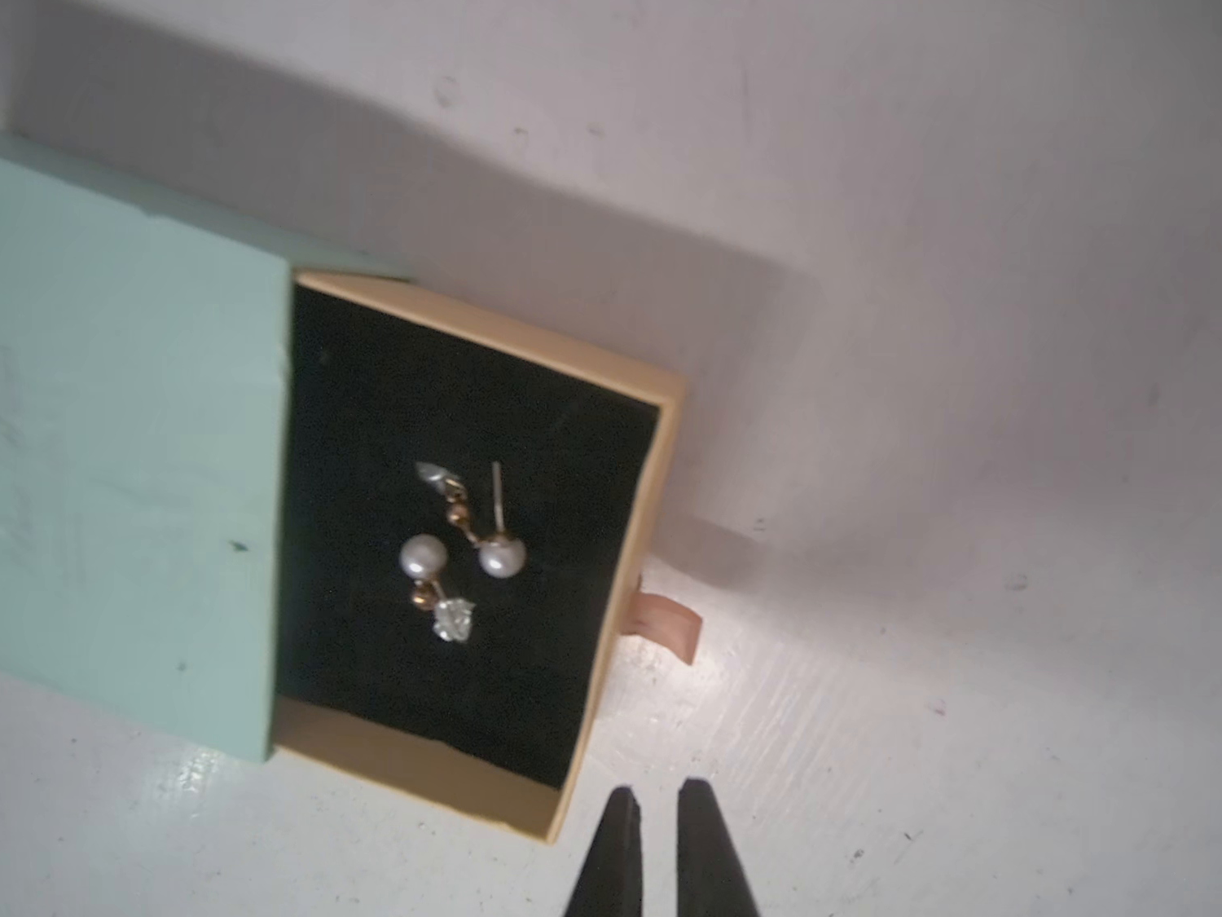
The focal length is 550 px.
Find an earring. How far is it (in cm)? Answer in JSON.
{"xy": [424, 556], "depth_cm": 11.5}
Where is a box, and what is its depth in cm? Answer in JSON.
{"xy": [120, 491], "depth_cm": 9.9}
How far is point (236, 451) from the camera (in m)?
0.094
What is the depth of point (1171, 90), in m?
0.086
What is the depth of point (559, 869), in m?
0.154
